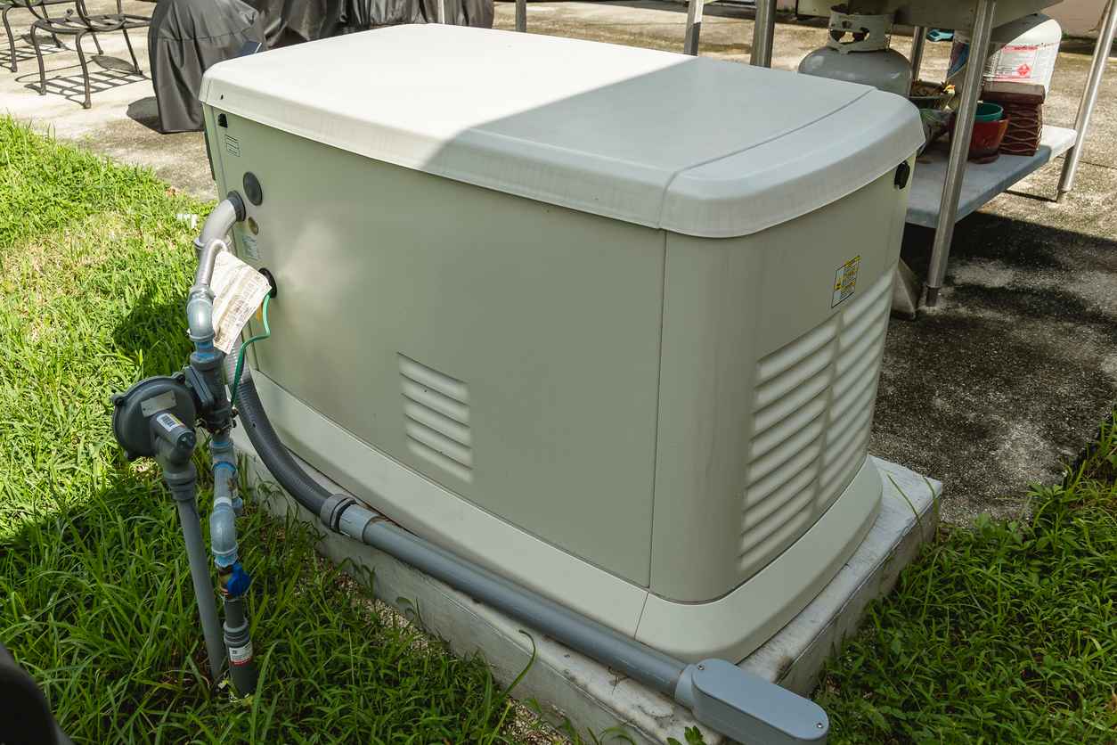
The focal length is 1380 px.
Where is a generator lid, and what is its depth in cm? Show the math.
Position in the image: (580, 124)
Endpoints: (206, 79), (904, 158)
Size in the image = √((904 − 206)² + (158 − 79)²) = 702 px
Real size ≈ 122.0 cm
Distance from the camera = focal length × real size ÷ size in the image = 1380 × 122.0 ÷ 702 = 239.8 cm
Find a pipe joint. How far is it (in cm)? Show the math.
Position in the image: (224, 533)
Endpoints: (224, 567), (225, 495)
Size in the image = √((225 − 224)² + (567 − 495)²) = 72 px
Real size ≈ 12.4 cm
Distance from the camera = focal length × real size ÷ size in the image = 1380 × 12.4 ÷ 72 = 237.7 cm
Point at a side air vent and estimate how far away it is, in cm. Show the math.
Position in the image: (811, 424)
Endpoints: (746, 577), (889, 273)
Size in the image = √((889 − 746)² + (577 − 273)²) = 336 px
Real size ≈ 60.2 cm
Distance from the camera = focal length × real size ÷ size in the image = 1380 × 60.2 ÷ 336 = 247.2 cm
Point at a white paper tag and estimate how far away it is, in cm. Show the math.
Position in the image: (234, 298)
Endpoints: (225, 353), (239, 259)
Size in the image = √((239 − 225)² + (353 − 259)²) = 95 px
Real size ≈ 18.6 cm
Distance from the camera = focal length × real size ÷ size in the image = 1380 × 18.6 ÷ 95 = 270.2 cm
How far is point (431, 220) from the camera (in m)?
2.424
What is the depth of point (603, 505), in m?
2.418
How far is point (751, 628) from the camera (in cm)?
246.9
